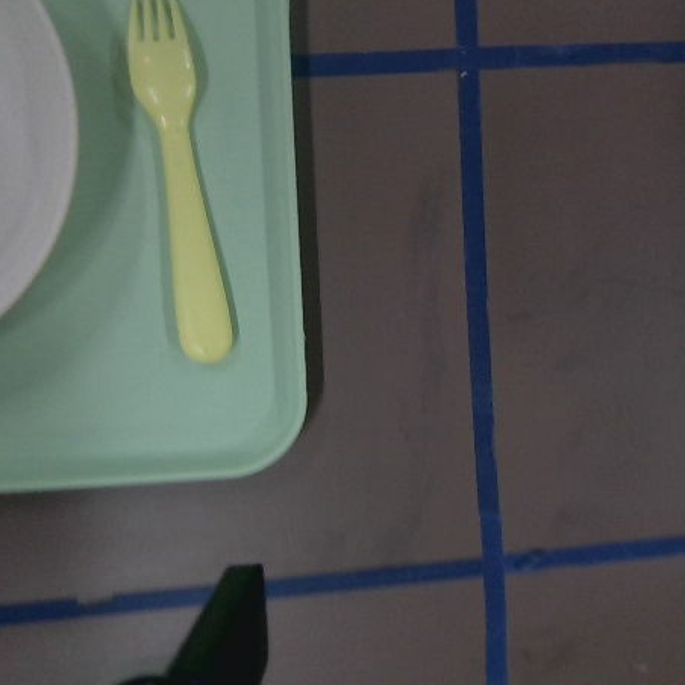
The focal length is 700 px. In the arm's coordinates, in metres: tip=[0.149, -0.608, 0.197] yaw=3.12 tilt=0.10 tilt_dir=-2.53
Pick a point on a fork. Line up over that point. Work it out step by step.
Fork: at (158, 47)
Spot straight below the gripper: (421, 429)
Offset right in the picture ≈ -0.109 m
Offset up in the picture ≈ 0.172 m
Picture right, in the arm's axes = (cos(yaw), sin(yaw)) = (cos(3.12), sin(3.12)) = (-1.000, 0.022)
Picture up, in the arm's axes = (-sin(yaw), cos(yaw)) = (-0.022, -1.000)
Move = offset right × picture right + offset up × picture up = -0.109 × (-1.000, 0.022) + 0.172 × (-0.022, -1.000) = (0.105, -0.174) m
Target = tip + move = (0.149, -0.608) + (0.105, -0.174) = (0.254, -0.782) m
Length of the move = √(0.105² + (-0.174)²) = 0.203 m
Lined up before the move (within 0.02 m)? 0.203 ≥ 0.02, so no
